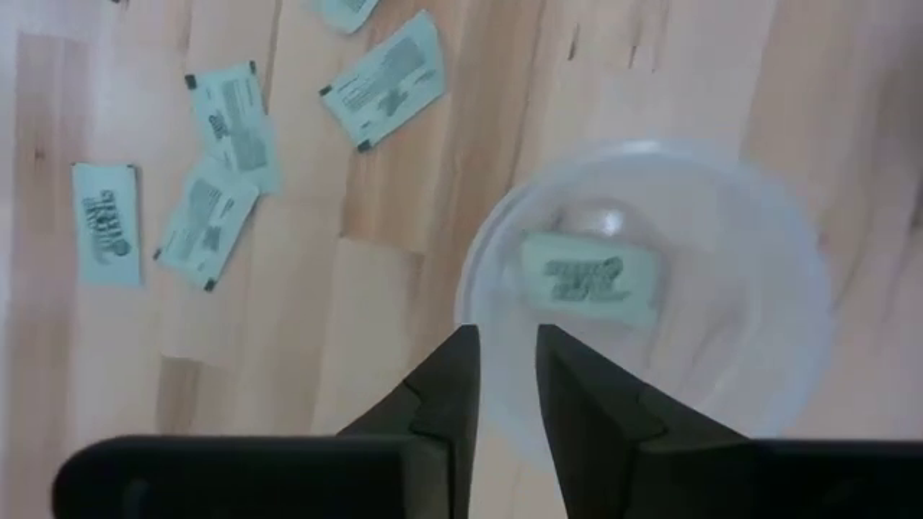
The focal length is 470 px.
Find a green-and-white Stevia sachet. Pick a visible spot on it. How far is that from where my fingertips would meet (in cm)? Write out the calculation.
Where the fingertips would meet: pixel (509, 343), depth ~ 10.9 cm
Green-and-white Stevia sachet: pixel (104, 182), depth ~ 23.9 cm
Ahead = object depth - fingertip depth = 23.9 - 10.9 = 13.0 cm
Right of the fingertips ~ -19.5 cm
Down from the fingertips ~ -6.0 cm
Straight-line distance = sqrt(ahead**2 + right**2 + down**2) = sqrt(13.0**2 + (-19.5)**2 + (-6.0)**2) = 24.2 cm
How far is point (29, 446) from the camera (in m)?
0.264
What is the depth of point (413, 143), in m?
0.222
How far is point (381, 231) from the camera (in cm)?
22.9
